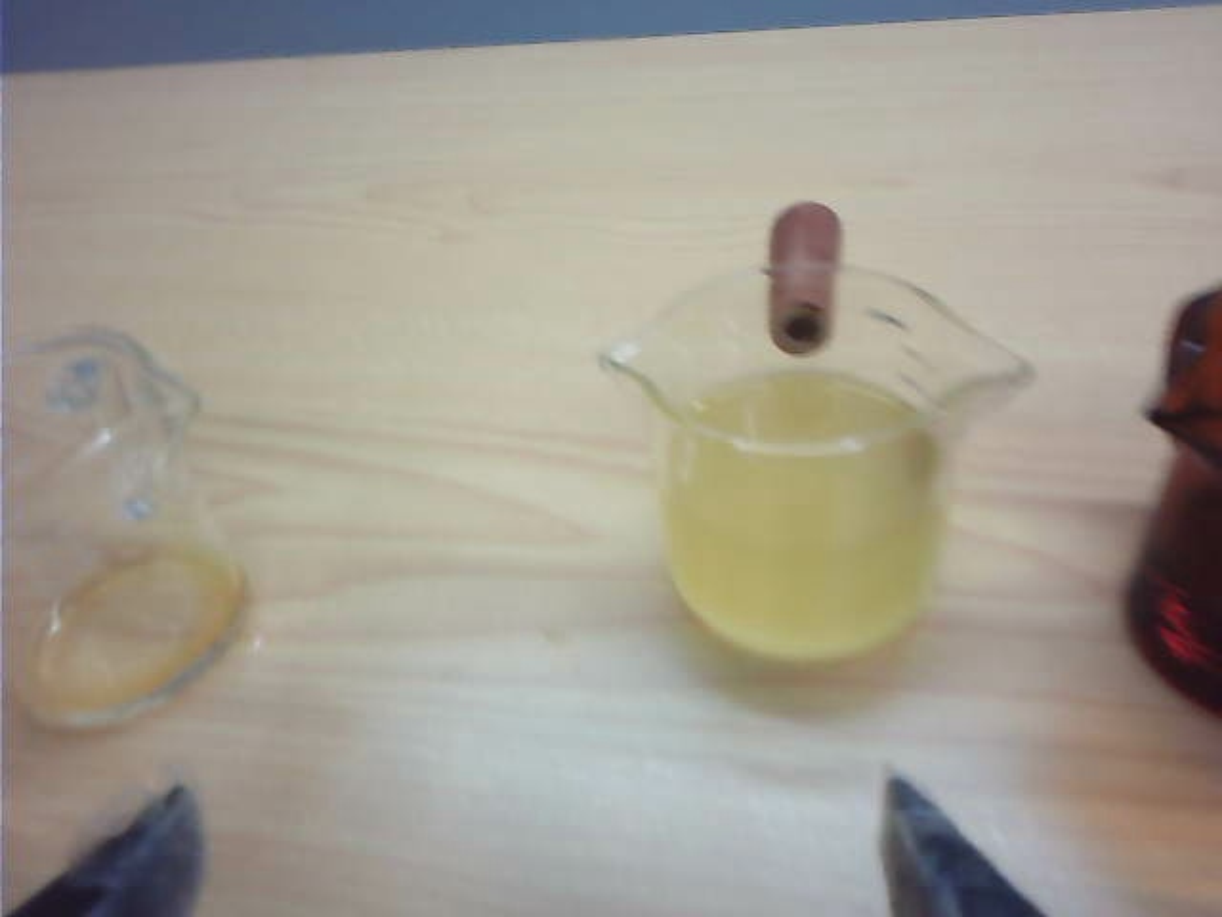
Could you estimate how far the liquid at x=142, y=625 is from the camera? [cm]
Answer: Roughly 20 cm.
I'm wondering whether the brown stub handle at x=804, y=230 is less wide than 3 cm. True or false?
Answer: True.
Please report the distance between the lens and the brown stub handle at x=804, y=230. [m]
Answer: Roughly 0.22 m.
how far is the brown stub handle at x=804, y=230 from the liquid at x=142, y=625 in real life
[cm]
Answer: Roughly 18 cm.
